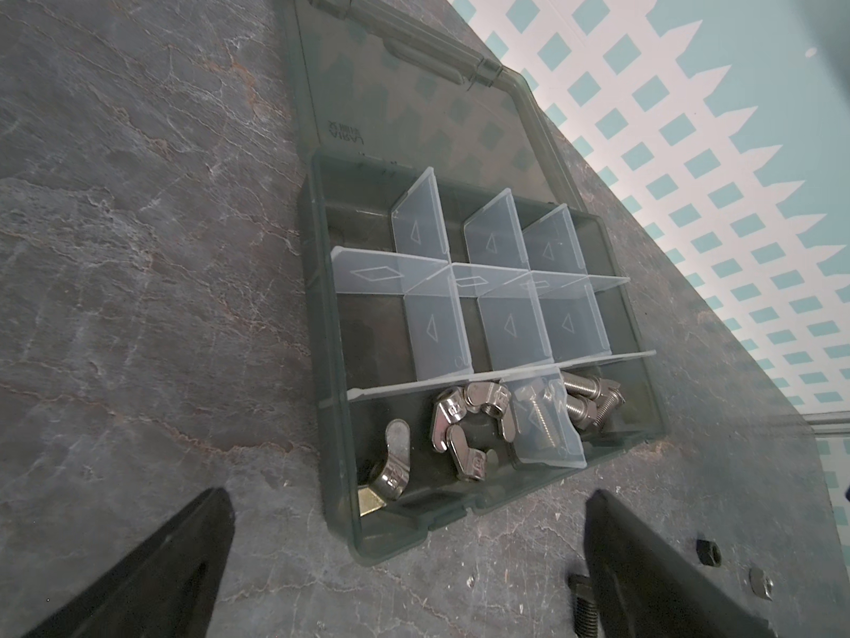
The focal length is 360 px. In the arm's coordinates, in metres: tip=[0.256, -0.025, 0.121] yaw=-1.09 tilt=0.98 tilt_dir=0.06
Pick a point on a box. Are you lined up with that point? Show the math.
Box: pixel (324, 331)
Going straight down, the gripper lands at: (284, 491)
Offset right in the picture: about -0.001 m
Offset up in the picture: about 0.068 m
Picture right, in the arm's axes = (cos(yaw), sin(yaw)) = (cos(-1.09), sin(-1.09)) = (0.462, -0.887)
Picture up, in the arm's axes = (-sin(yaw), cos(yaw)) = (0.887, 0.462)
Move = offset right * picture right + offset up * picture up = -0.001 * (0.462, -0.887) + 0.068 * (0.887, 0.462) = (0.060, 0.032) m
Target = tip + move = (0.256, -0.025) + (0.060, 0.032) = (0.316, 0.007) m
Distance to move = sqrt(0.060^2 + 0.032^2) = 0.068 m
Lined up (within 0.02 m)? 0.068 >= 0.02, so no
